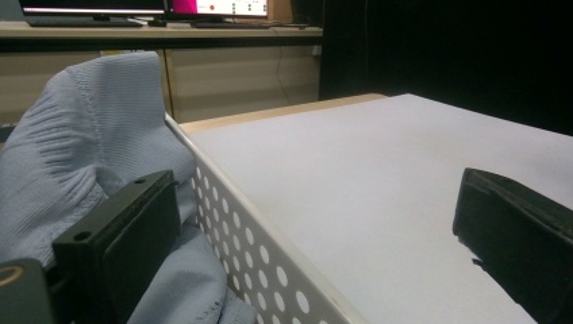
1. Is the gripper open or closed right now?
open
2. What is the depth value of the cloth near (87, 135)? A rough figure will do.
The cloth near (87, 135) appears at a camera distance of 6 inches.
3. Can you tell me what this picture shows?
A robot gripper's dark fingers are spread over a white tabletop, with light blue fabric in a white perforated basket on the left and computer screens on a desk in the background.
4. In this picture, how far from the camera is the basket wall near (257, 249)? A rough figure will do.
The range from the camera to the basket wall near (257, 249) is 6 inches.
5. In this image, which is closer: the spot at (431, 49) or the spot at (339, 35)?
The spot at (431, 49) and the spot at (339, 35) differ in depth, and the closer of them is the spot at (431, 49).
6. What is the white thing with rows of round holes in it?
the side of a plastic basket
